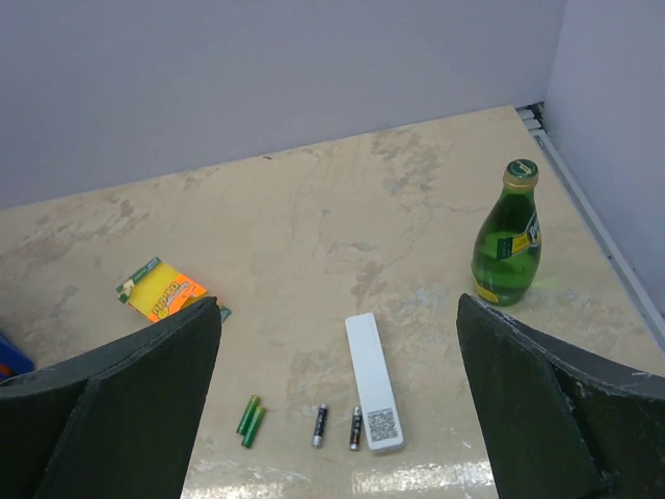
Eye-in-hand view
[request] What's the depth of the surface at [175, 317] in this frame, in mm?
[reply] 117 mm.
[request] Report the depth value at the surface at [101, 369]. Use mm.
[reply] 81 mm.
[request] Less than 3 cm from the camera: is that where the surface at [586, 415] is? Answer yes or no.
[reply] No.
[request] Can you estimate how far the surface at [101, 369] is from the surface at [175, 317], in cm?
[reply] 3.7 cm.
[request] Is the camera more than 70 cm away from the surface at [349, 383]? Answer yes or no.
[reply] No.
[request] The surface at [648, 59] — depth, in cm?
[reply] 42.3 cm.
